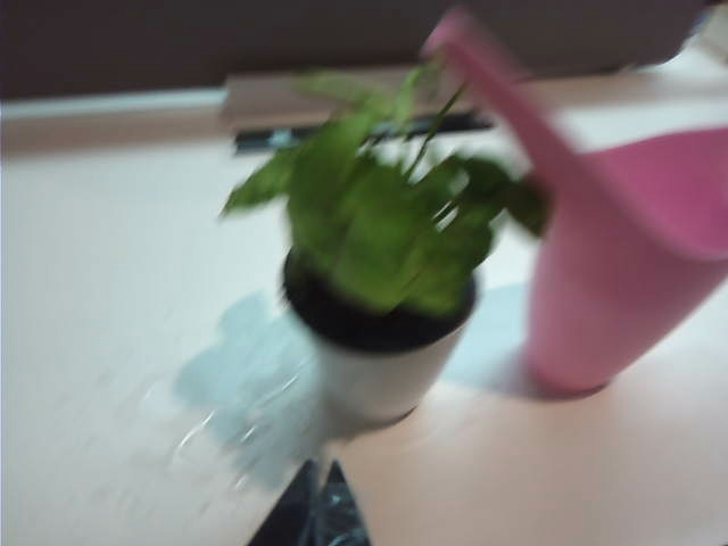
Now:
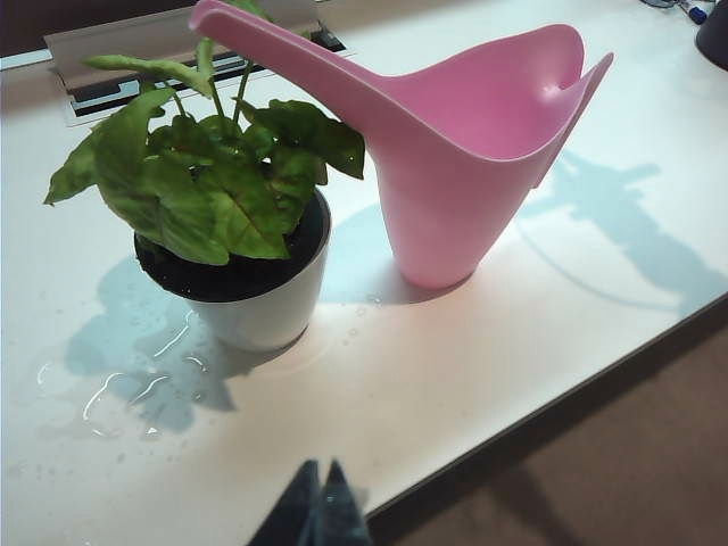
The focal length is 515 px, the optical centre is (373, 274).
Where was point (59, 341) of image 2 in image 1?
[171, 366]
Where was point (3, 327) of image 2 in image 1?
[123, 341]
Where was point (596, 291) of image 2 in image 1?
out of view
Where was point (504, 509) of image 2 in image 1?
out of view
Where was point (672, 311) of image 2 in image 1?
out of view
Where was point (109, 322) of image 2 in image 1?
[222, 357]
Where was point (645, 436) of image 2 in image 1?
out of view
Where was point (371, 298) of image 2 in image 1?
[493, 387]
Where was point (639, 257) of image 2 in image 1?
out of view
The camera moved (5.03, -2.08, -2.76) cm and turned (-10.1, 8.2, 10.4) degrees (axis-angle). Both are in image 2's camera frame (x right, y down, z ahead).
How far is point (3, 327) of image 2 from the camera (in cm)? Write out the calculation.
Same point in image 1: (123, 341)
Lens distortion: small
With the camera's turn undone = (123, 341) rotated by (10.1, -8.2, -10.4) degrees = (39, 306)
Disparity in x = 39 - 3 = 36 px
Pixels from centre = 39 - 373 = -334 px
Depth = (focal length · move right - pixels from centre · move ahead) / disparity = (515 · 5.03 - (-334) · (-2.76)) / 36 = (2590.45 - 921.84) / 36 = 1668.61 / 36 = 46.4 cm
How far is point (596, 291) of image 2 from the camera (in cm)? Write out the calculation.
Same point in image 1: out of view, so can't triangulate
Estimated depth ≈ 52.8 cm
